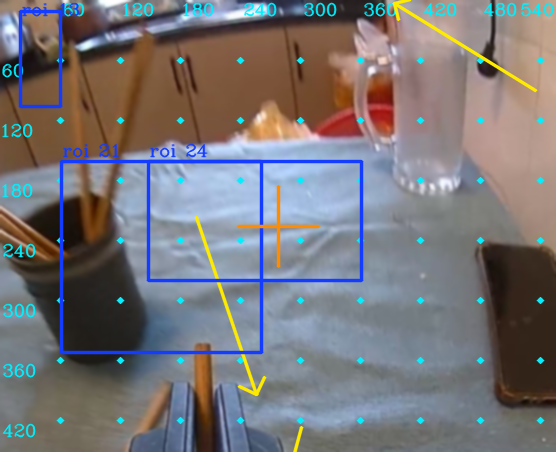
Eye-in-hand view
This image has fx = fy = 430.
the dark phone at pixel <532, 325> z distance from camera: 10.9 inches
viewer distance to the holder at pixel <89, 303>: 10.1 inches
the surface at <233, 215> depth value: 17.1 inches
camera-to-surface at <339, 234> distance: 15.6 inches
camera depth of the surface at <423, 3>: 35.1 inches
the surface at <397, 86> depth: 16.8 inches
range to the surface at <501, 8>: 20.9 inches
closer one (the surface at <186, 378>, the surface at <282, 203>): the surface at <186, 378>
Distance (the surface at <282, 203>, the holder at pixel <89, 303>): 9.6 inches
